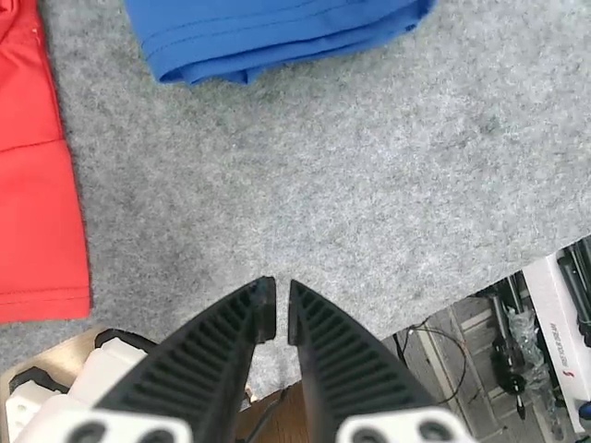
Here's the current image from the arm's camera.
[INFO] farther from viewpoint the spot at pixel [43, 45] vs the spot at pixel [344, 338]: the spot at pixel [43, 45]
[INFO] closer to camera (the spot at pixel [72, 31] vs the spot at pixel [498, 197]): the spot at pixel [72, 31]
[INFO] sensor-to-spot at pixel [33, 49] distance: 21 cm
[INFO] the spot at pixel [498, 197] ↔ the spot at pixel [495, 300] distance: 92 cm
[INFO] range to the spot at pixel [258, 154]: 24 cm
